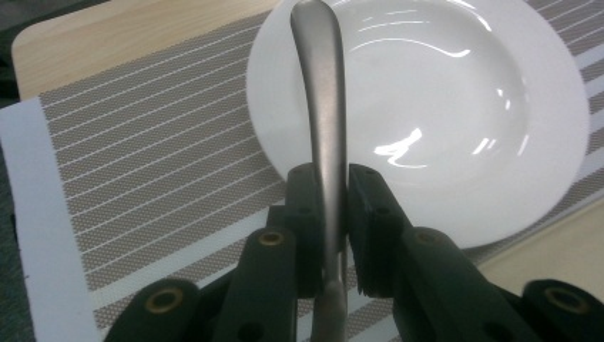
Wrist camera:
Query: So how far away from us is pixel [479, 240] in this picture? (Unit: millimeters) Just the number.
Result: 159
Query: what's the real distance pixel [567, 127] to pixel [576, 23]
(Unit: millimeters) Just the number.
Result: 128
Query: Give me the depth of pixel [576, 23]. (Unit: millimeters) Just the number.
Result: 248
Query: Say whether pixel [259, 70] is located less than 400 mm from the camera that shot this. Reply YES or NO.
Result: YES
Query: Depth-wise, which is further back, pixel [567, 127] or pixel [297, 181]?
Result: pixel [567, 127]
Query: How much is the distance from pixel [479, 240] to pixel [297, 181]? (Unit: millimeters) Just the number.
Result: 118
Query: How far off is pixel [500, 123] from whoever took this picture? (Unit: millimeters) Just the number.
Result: 205
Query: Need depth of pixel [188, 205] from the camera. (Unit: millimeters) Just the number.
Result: 198
